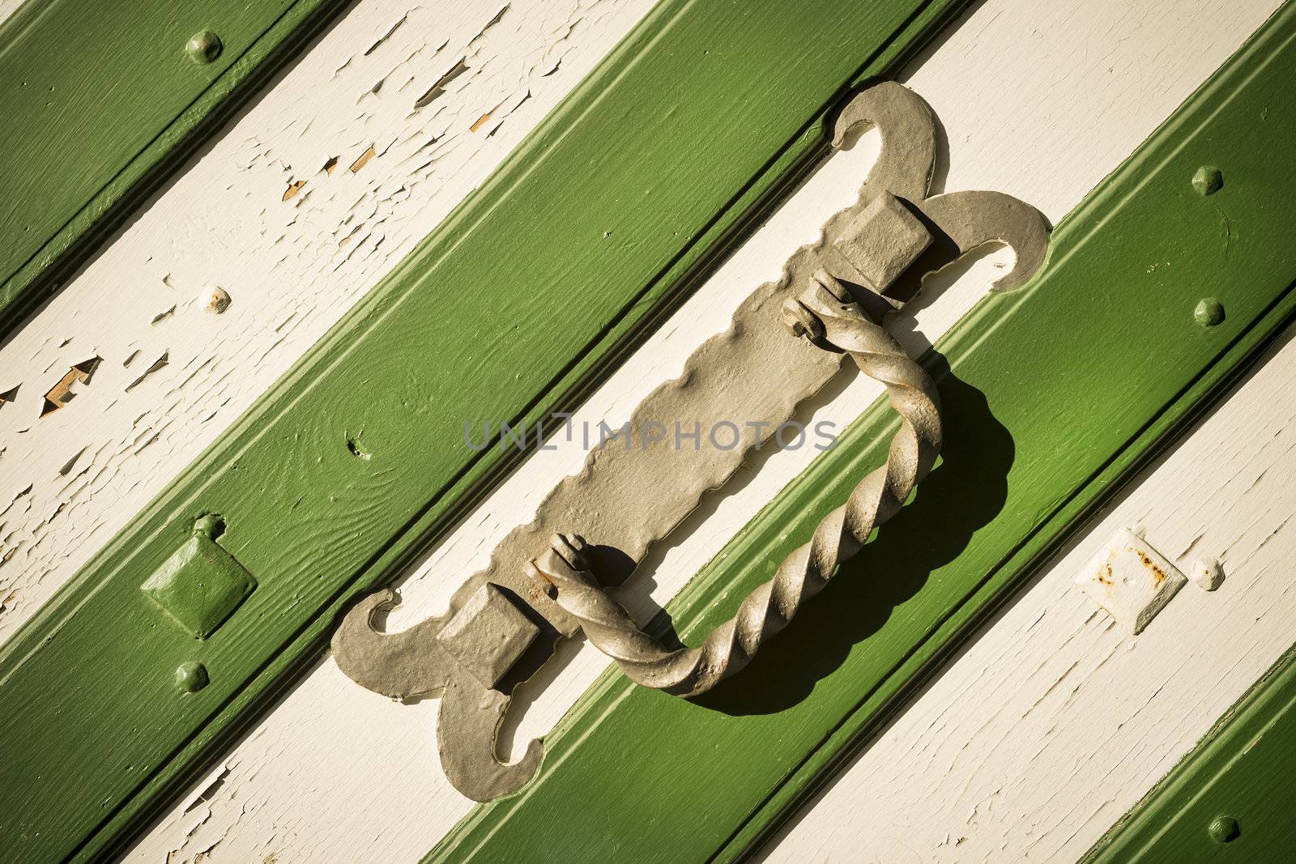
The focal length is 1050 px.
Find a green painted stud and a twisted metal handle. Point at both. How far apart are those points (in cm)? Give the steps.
Green painted stud: at (200, 582), depth ≈ 35.9 cm
Twisted metal handle: at (807, 559), depth ≈ 33.5 cm
Difference across the image ≈ 20.3 cm
Depth difference = 35.9 - 33.5 = 2.4 cm
Distance = √(difference across the image² + depth difference²) = √(20.3² + 2.4²) = 20.4 cm
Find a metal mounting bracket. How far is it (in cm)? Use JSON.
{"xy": [680, 475], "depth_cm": 35.8}
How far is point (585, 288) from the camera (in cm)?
36.1
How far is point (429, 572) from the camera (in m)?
0.367
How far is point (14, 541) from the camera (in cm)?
35.9
